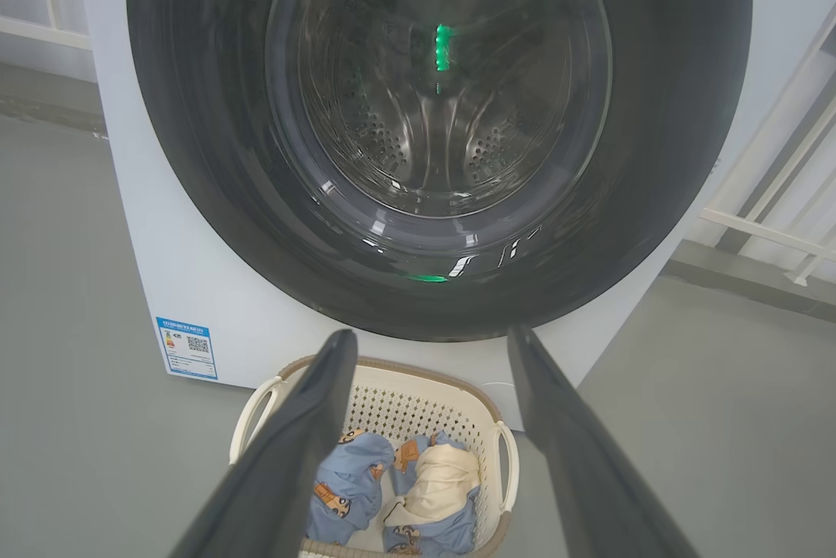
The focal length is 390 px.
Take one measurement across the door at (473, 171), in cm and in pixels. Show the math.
Actual size ≈ 45.3 cm
Edges: (173, 171), (710, 171)
Size in pixels = 710 - 173 = 537 px
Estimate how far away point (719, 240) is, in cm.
141.6
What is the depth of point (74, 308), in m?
0.590
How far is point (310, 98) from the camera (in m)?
0.350
